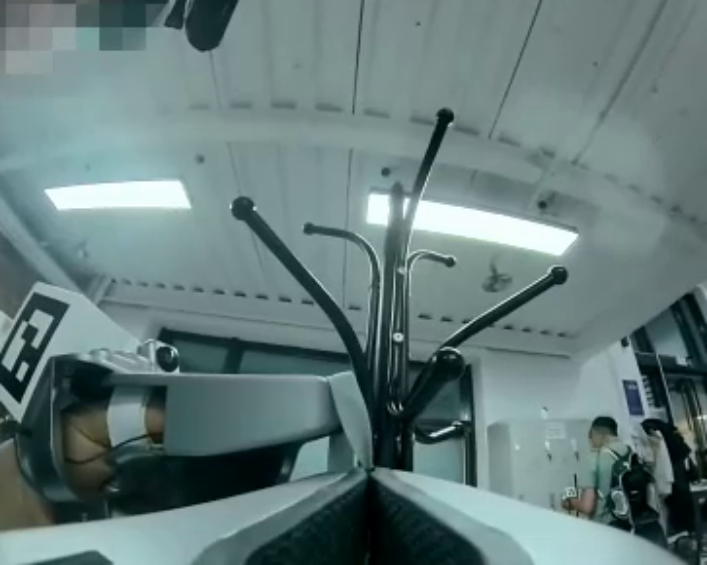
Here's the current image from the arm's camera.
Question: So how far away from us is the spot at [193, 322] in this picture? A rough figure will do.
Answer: 311 centimetres

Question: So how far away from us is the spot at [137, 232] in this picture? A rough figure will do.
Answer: 239 centimetres

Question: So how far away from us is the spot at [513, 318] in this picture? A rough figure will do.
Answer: 279 centimetres

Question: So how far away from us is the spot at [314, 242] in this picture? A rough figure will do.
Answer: 230 centimetres

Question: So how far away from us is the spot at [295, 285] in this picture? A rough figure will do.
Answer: 280 centimetres

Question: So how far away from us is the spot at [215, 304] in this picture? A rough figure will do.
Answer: 305 centimetres

